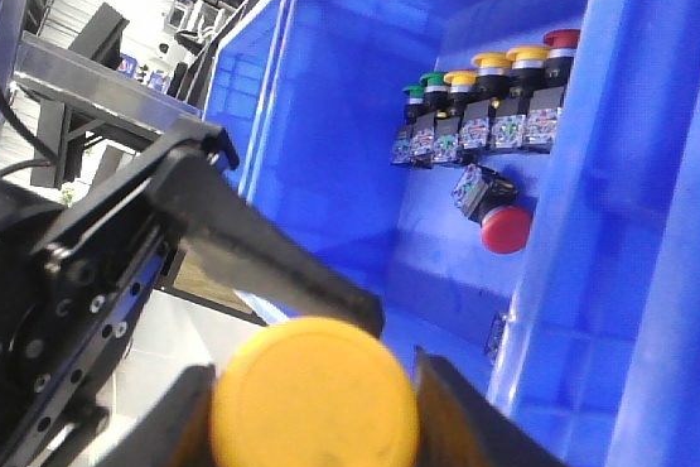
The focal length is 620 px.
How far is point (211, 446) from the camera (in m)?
0.102
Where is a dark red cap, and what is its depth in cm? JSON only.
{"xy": [507, 225], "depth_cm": 42.6}
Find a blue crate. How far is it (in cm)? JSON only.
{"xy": [365, 27], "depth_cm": 59.5}
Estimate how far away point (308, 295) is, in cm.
18.8
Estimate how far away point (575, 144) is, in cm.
18.6
